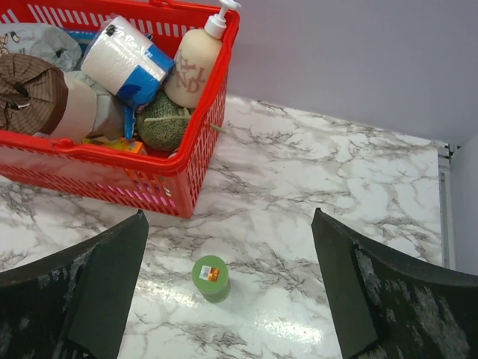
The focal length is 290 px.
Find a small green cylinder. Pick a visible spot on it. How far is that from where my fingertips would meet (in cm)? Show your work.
Where the fingertips would meet: pixel (228, 220), depth: about 14.9 cm
Small green cylinder: pixel (210, 269), depth: about 40.0 cm
Ahead = object depth - fingertip depth = 40.0 - 14.9 = 25.1 cm
Right of the fingertips: about -3.6 cm
Down from the fingertips: about 10.1 cm
Total distance = sqrt(ahead^2 + right^2 + down^2) = sqrt(25.1^2 + (-3.6)^2 + 10.1^2) = 27.3 cm
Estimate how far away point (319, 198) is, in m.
0.572
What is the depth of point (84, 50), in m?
0.540
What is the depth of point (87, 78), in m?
0.472
